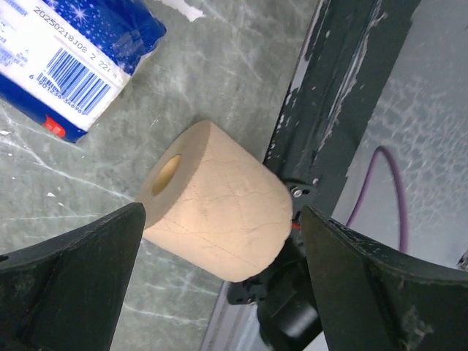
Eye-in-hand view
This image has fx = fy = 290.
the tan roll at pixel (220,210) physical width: 0.141 metres
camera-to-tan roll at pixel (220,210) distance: 0.213 metres
